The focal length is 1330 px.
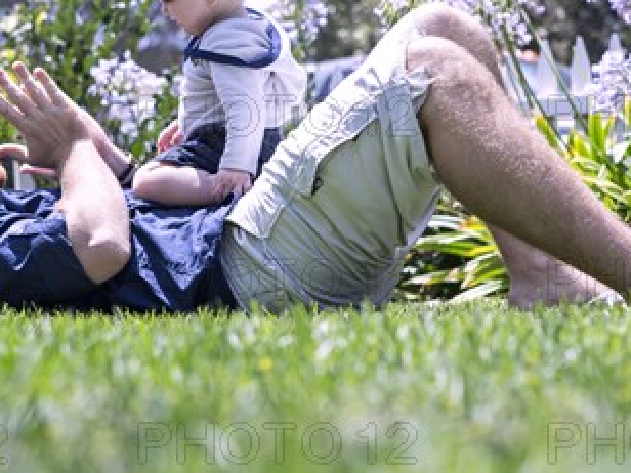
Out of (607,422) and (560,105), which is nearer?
(607,422)

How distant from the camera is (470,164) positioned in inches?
110

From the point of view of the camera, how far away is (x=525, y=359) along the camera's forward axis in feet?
6.03

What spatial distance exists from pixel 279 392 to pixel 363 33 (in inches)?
568

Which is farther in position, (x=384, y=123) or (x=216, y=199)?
(x=216, y=199)

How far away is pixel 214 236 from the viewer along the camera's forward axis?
10.3 feet

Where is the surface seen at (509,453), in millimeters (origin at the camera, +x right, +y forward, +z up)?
(189, 1302, -211)

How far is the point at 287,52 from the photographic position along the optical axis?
3752 mm

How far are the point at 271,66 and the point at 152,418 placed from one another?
2263mm

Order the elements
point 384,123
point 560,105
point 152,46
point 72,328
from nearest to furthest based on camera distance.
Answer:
point 72,328
point 384,123
point 560,105
point 152,46

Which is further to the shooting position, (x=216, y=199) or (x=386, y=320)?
(x=216, y=199)

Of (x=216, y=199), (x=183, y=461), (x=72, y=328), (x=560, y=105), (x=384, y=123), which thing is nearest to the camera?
(x=183, y=461)

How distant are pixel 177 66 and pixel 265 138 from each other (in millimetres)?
2744

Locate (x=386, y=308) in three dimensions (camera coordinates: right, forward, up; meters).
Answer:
(0.17, 3.17, -0.17)

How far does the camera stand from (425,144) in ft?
9.44

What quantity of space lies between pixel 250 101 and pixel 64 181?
57 centimetres

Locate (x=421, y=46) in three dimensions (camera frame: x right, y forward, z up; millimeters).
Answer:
(233, 2911, 420)

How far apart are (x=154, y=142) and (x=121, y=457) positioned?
14.8ft

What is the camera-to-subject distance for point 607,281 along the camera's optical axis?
285 cm

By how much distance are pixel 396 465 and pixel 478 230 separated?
396cm

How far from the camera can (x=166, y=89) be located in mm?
5905

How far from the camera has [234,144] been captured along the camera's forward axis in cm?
350

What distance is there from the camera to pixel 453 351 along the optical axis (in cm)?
189
